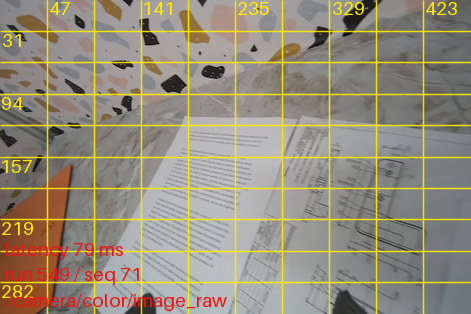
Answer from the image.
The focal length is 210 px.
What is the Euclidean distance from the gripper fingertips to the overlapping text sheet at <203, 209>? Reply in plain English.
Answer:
The fingertips are 18.4cm from the overlapping text sheet at <203, 209>.
